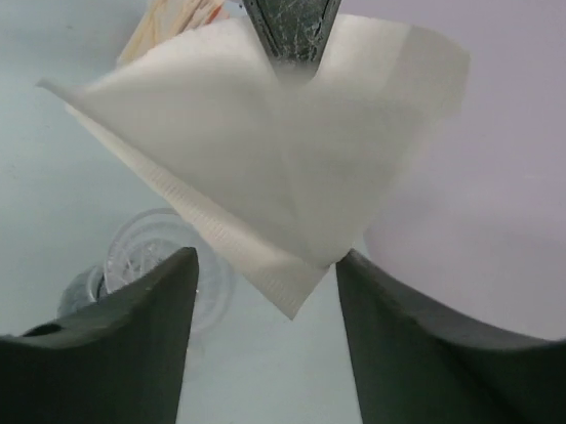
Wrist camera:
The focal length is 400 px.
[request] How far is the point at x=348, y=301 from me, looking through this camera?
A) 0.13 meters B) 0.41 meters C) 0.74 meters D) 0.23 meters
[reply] A
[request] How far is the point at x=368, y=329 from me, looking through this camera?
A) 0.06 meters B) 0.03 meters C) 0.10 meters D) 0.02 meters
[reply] C
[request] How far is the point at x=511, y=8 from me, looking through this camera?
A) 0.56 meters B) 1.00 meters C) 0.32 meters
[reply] A
